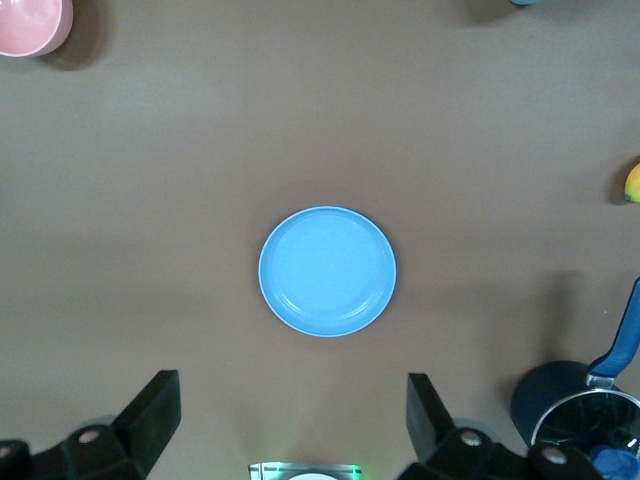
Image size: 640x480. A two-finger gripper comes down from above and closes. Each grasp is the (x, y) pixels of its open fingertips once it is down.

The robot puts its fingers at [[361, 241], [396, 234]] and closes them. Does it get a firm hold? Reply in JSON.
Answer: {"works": false, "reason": "off_balance"}

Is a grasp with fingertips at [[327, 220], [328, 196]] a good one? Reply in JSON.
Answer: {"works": true}

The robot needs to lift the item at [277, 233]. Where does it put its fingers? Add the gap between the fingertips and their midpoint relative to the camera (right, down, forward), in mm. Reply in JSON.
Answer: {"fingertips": [[320, 338], [322, 313]], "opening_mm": 44, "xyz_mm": [-2, 132, 606]}

